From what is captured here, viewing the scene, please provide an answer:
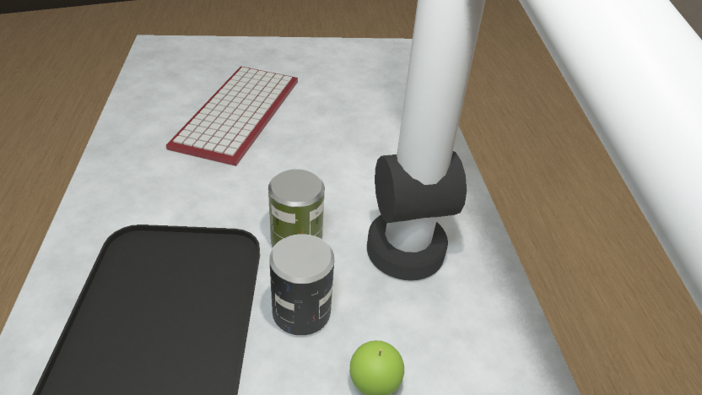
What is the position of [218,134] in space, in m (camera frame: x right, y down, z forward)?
(-0.233, -0.110, 0.905)

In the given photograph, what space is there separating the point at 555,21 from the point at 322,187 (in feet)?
1.35

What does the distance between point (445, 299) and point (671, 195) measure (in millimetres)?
472

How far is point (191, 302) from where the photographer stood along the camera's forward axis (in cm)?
65.6

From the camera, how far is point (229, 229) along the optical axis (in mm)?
743

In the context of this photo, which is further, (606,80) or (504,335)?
(504,335)

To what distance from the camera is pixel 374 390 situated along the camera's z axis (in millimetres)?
552

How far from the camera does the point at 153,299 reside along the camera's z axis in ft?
2.15

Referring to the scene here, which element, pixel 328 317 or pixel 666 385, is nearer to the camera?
pixel 328 317

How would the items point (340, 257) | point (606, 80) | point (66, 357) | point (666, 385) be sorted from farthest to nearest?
point (666, 385), point (340, 257), point (66, 357), point (606, 80)

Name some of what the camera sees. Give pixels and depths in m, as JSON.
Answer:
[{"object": "can", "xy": [295, 204], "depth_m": 0.652}, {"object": "keyboard", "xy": [234, 116], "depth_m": 0.951}]

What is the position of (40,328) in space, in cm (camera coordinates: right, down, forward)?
(-37.4, 15.8, 61.6)

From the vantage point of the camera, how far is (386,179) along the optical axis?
64.1 centimetres

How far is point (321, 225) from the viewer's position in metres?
0.71

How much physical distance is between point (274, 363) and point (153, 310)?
0.559 feet

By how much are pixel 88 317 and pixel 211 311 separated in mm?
148

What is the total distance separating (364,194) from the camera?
83.9 cm

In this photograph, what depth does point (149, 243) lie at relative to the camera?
72.5 cm
